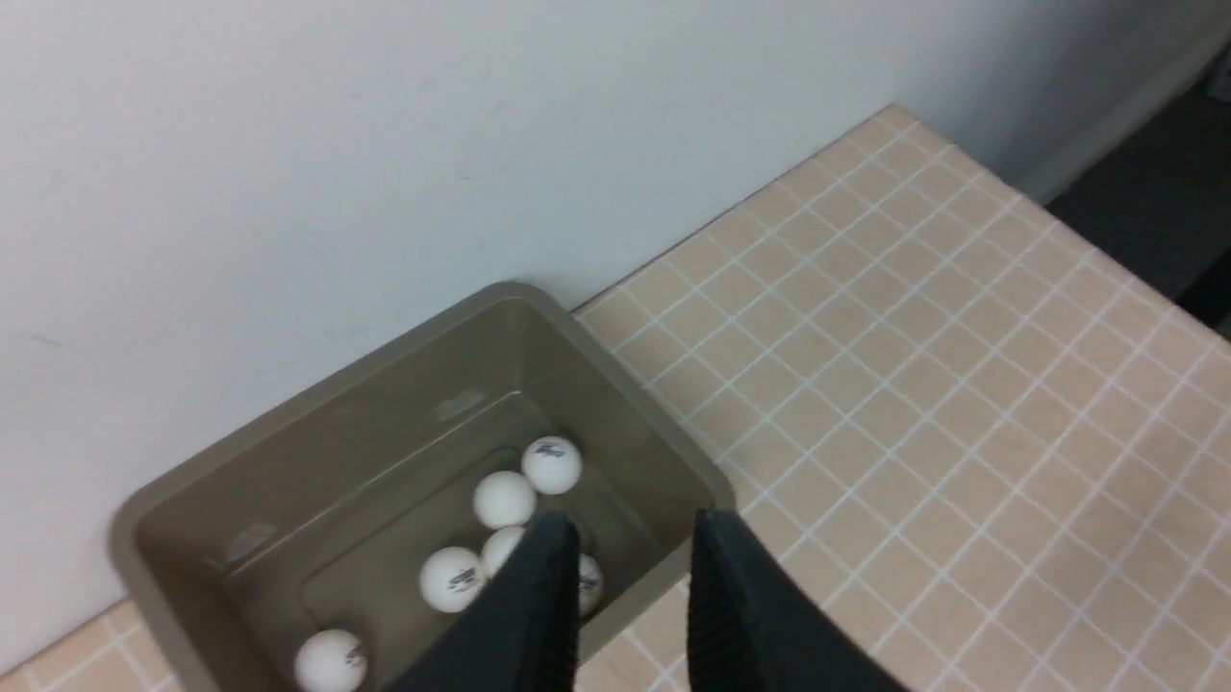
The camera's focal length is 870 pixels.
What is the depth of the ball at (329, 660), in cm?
49.0
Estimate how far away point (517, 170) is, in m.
0.525
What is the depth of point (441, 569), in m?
0.535
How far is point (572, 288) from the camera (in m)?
0.669
